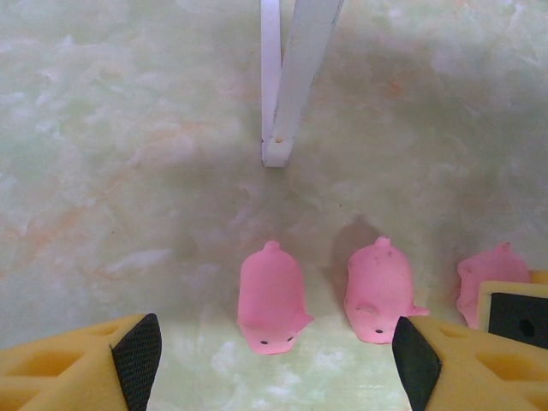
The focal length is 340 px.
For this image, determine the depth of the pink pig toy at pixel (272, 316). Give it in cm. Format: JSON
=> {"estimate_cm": 14.0}
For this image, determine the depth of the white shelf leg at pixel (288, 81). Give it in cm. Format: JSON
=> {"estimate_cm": 11.1}
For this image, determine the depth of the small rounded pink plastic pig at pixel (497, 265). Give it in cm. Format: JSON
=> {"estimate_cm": 15.7}
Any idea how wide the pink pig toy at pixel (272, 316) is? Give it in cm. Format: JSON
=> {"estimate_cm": 2.9}
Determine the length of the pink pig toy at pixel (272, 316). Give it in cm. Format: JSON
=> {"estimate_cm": 4.4}
